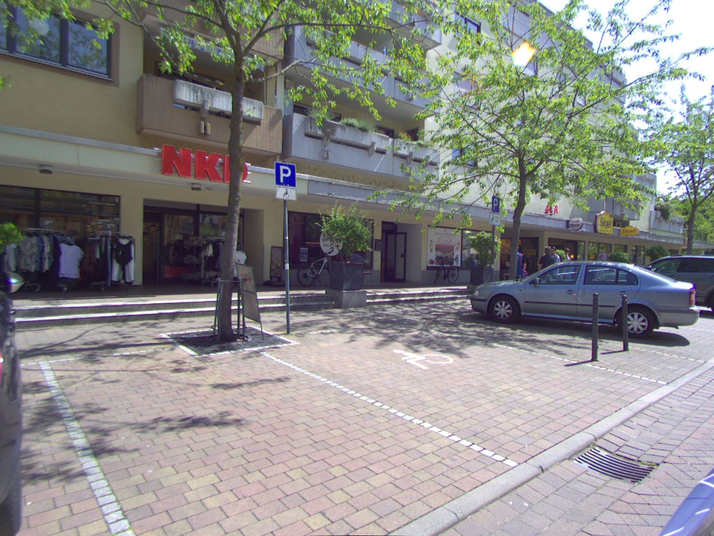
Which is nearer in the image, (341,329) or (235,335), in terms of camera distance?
(235,335)

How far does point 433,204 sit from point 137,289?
380 inches

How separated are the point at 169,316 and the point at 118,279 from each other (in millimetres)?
2655

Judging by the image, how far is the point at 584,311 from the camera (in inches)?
356

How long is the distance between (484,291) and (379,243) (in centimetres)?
699

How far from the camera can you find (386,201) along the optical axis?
14.1 metres

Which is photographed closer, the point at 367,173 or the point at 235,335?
the point at 235,335

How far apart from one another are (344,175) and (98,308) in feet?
30.7

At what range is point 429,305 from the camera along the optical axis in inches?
492

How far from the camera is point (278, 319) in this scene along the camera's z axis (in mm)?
9205

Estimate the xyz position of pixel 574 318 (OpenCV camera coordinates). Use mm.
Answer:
(4526, 1015, 9191)

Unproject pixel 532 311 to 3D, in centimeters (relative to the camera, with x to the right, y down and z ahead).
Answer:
(379, 90, 955)

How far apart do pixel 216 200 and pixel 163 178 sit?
2245 mm

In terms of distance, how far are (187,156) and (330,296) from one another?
4732 millimetres

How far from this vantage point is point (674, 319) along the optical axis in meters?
8.36

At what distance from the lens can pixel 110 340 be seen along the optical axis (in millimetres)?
6707

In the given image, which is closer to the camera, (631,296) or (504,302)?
(631,296)

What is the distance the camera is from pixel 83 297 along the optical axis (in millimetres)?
9207

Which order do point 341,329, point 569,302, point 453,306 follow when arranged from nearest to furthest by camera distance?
point 341,329 → point 569,302 → point 453,306

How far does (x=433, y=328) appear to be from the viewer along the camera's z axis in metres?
8.83

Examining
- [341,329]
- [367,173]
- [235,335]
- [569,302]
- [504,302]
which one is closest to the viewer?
[235,335]

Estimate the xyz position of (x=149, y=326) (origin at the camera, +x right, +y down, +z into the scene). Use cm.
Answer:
(-370, 100, 790)

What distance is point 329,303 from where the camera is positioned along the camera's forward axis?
36.7ft
